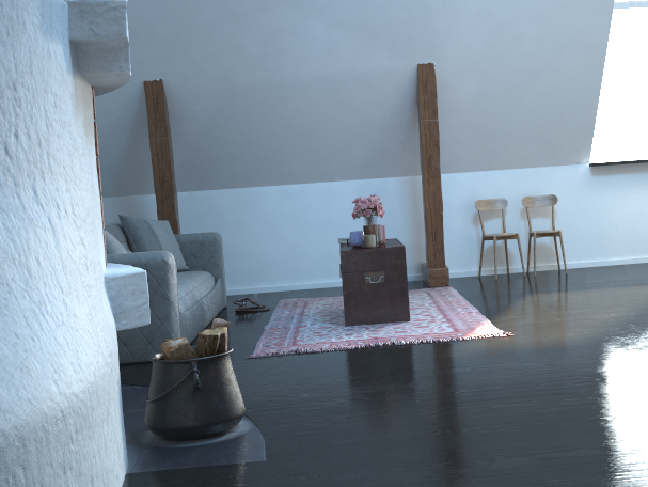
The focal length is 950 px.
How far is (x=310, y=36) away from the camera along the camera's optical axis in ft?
24.6

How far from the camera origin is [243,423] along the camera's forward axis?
3873 mm

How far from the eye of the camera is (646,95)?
24.1 metres

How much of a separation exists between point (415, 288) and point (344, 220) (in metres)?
1.04

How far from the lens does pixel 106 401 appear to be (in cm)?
298

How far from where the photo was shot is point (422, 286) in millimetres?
8073

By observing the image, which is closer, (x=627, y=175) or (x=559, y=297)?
(x=559, y=297)

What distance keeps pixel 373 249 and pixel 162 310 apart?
1448 mm

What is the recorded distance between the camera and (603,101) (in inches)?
951

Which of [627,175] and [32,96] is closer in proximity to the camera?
[32,96]

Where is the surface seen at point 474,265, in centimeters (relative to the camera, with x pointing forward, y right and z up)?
(858, 137, -20)

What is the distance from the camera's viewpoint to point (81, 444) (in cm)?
267

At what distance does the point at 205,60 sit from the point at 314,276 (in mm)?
2191

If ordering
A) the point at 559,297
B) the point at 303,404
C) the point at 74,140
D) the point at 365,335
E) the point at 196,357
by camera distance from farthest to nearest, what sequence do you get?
1. the point at 559,297
2. the point at 365,335
3. the point at 303,404
4. the point at 196,357
5. the point at 74,140

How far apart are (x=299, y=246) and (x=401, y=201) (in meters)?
1.01

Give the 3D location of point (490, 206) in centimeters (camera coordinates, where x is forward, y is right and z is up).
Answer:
(845, 150, 33)

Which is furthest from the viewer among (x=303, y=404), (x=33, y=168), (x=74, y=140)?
(x=303, y=404)

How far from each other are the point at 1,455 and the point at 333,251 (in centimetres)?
640

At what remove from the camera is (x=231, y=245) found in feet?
28.2

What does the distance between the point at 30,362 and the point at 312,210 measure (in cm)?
615

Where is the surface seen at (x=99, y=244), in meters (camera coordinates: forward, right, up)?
(3.56, -0.81, 0.00)

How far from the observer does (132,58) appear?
24.9 feet

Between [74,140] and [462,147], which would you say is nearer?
[74,140]
